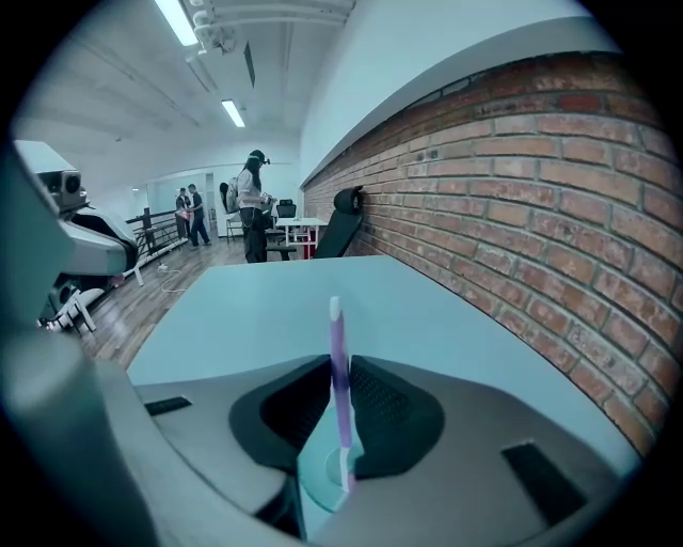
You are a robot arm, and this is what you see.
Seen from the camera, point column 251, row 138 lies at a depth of 309.9 centimeters.
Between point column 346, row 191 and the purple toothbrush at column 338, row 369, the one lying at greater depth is point column 346, row 191.
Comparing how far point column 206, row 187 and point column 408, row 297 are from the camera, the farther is point column 206, row 187.
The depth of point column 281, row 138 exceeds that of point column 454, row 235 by 290.4 centimeters.
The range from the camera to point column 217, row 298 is 35.6 centimeters.
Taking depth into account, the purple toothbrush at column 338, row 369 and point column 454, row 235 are 50.8 centimeters apart.
